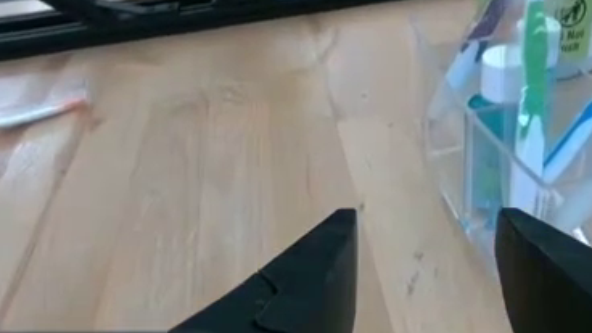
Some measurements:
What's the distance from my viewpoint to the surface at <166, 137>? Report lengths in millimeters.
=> The surface at <166, 137> is at a depth of 397 millimeters.
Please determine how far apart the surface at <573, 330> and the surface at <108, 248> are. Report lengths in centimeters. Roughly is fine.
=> The straight-line distance between the surface at <573, 330> and the surface at <108, 248> is 29 centimeters.
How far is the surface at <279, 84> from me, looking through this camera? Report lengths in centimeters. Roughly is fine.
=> Seen from the camera, the surface at <279, 84> lies at a depth of 43 centimeters.
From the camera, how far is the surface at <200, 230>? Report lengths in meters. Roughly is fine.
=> The estimated depth of the surface at <200, 230> from the camera is 0.31 meters.
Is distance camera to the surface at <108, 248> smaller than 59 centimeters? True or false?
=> True.
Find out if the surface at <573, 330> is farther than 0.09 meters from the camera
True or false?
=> False.
